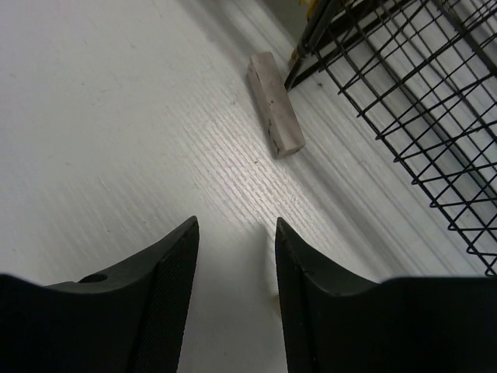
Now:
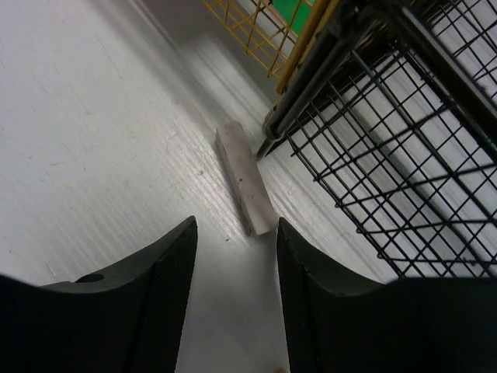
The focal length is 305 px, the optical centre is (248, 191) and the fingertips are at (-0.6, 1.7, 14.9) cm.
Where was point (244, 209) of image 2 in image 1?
[273, 131]
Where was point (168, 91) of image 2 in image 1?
[203, 30]
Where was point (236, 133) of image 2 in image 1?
[268, 61]
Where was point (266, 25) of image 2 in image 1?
out of view
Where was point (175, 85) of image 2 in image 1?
[209, 26]
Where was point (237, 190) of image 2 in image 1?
[267, 114]
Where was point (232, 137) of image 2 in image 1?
[264, 64]
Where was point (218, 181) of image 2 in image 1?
[248, 111]
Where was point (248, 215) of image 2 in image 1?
[278, 133]
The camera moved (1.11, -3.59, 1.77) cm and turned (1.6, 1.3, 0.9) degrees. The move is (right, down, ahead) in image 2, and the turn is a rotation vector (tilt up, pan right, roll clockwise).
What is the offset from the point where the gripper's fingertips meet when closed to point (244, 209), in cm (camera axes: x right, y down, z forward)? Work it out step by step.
In image 1: (273, 131)
Lens distortion: small
Corrected for the turn = (273, 131) rotated by (-1.6, -1.3, -0.9) degrees = (265, 140)
Shift in y = 140 - 209 = -69 px
Pixels from centre = 140 - 191 = -51 px
Depth = (focal length * move down - pixels from centre * move ahead) / shift = (305 * (-3.59) - (-51) * 1.77) / (-69) = (-1094.95 - (-90.27)) / (-69) = -1004.68 / (-69) = 14.6 cm
Right of the camera = (x - centre x) * depth / focal length = (244 - 248) * 14.6 / 305 = -0.2 cm
Down from the camera = (y - centre y) * depth / focal length = (209 - 191) * 14.6 / 305 = 0.9 cm
From the fingertips = (right, down, depth) - fingertips = (-0.2, 0.9, 14.6) - (-0.6, 1.7, 14.9) = (0.4, -0.8, -0.3) cm
Would the fingertips close on that exact spot? yes
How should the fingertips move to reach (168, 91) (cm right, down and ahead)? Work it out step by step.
In image 1: (203, 30)
Lens distortion: small
Corrected for the turn = (203, 30) rotated by (-1.6, -1.3, -0.9) degrees = (194, 41)
Shift in y = 41 - 91 = -50 px
Pixels from centre = 41 - 191 = -150 px
Depth = (focal length * move down - pixels from centre * move ahead) / shift = (305 * (-3.59) - (-150) * 1.77) / (-50) = (-1094.95 - (-265.5)) / (-50) = -829.45 / (-50) = 16.6 cm
Right of the camera = (x - centre x) * depth / focal length = (168 - 248) * 16.6 / 305 = -4.4 cm
Down from the camera = (y - centre y) * depth / focal length = (91 - 191) * 16.6 / 305 = -5.4 cm
From the fingertips = (right, down, depth) - fingertips = (-4.4, -5.4, 16.6) - (-0.6, 1.7, 14.9) = (-3.8, -7.1, 1.7) cm
Would the fingertips close on that exact spot? no
